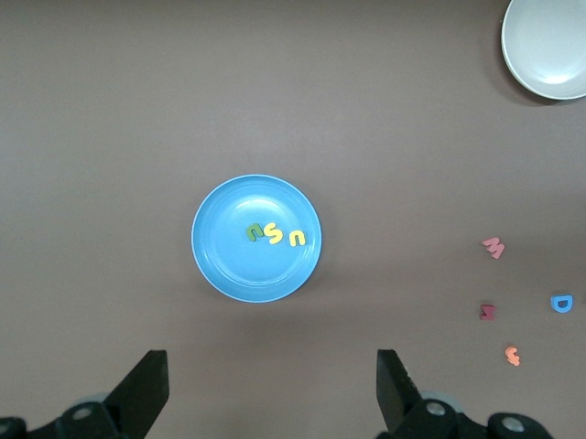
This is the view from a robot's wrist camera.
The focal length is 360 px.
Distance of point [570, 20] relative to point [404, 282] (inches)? About 18.9 in, straight-line.
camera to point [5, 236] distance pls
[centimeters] I'd say 55.3 cm.
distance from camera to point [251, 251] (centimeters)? Approximately 55.9 cm.
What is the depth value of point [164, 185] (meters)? That's 0.555 m.
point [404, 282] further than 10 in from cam yes
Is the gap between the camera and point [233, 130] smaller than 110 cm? yes
